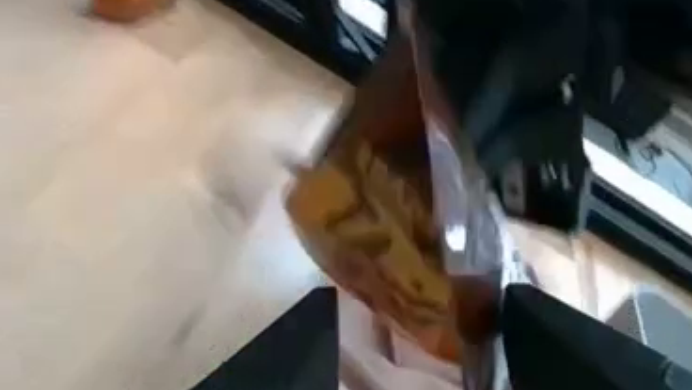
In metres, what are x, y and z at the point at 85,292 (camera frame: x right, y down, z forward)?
(-0.109, 0.041, 0.253)

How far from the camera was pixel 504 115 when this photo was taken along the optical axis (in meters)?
0.170

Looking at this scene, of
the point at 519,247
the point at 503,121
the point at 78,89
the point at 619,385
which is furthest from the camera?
the point at 519,247

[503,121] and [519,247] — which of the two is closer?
[503,121]

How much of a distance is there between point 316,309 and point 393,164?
0.036m

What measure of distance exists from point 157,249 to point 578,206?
0.622ft

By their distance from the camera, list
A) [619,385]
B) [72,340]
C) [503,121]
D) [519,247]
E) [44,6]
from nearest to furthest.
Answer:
[619,385] < [503,121] < [72,340] < [44,6] < [519,247]

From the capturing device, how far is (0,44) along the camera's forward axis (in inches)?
13.14

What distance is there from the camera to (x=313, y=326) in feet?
0.290

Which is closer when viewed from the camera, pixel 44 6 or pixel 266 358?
pixel 266 358

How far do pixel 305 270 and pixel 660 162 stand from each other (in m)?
3.832

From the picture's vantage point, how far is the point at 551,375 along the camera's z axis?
8.3 cm

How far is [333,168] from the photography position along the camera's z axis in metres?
0.129

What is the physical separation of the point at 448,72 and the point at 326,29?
335 mm

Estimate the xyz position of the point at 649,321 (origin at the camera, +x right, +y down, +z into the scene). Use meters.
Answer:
(0.162, 0.067, 0.316)

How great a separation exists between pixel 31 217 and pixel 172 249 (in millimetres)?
62

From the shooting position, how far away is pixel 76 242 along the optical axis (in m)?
0.269

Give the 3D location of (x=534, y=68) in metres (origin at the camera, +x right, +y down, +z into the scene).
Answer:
(0.052, -0.035, 0.168)

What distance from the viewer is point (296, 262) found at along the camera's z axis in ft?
1.068

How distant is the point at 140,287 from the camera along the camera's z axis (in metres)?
0.268

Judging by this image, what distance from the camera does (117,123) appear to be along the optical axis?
1.098 ft

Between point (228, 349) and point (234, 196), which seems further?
point (234, 196)

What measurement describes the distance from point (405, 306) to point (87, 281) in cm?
18.1
